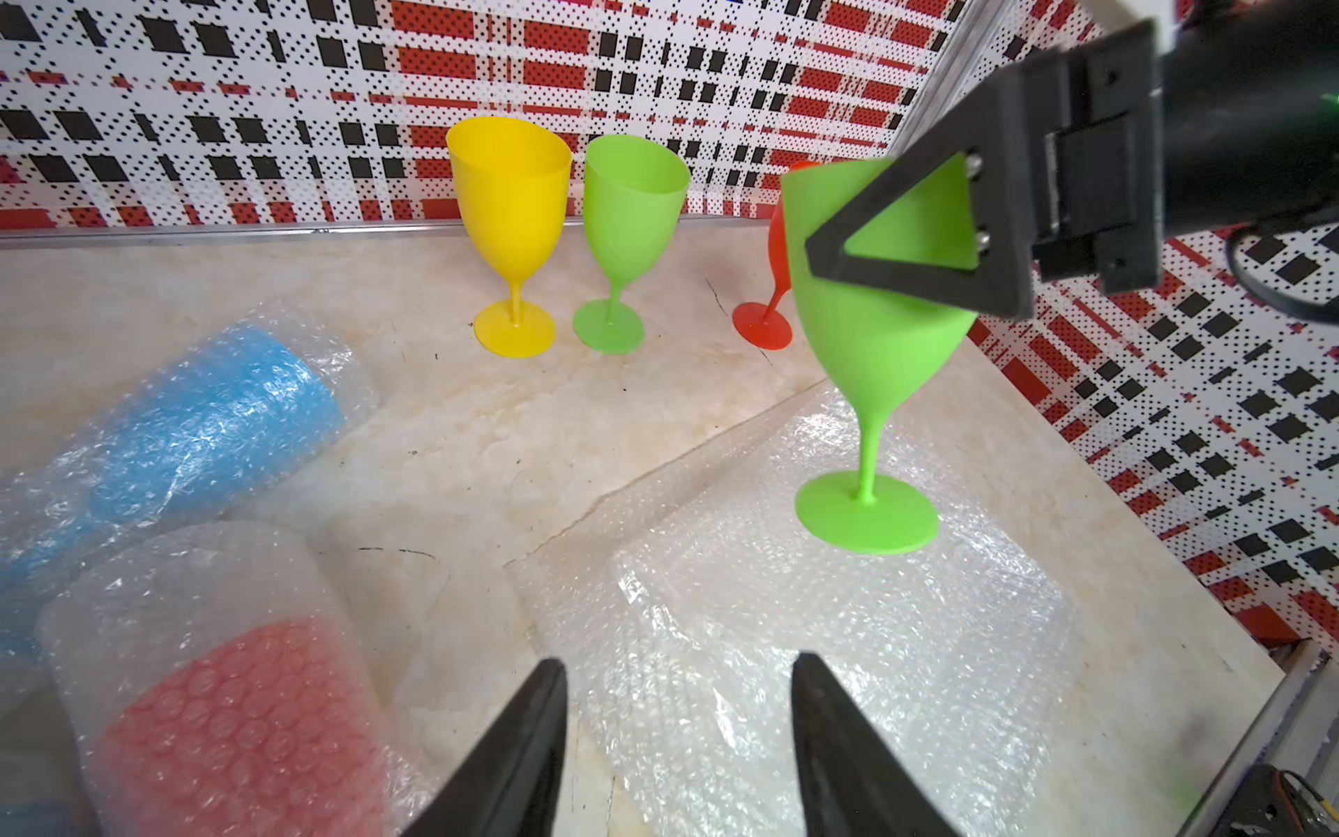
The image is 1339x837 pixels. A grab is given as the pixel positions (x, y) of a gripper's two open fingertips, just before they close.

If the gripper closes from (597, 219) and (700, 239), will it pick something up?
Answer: No

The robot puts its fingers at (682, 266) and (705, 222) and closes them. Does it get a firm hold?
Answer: No

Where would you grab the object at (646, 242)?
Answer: [[574, 205], [683, 229]]

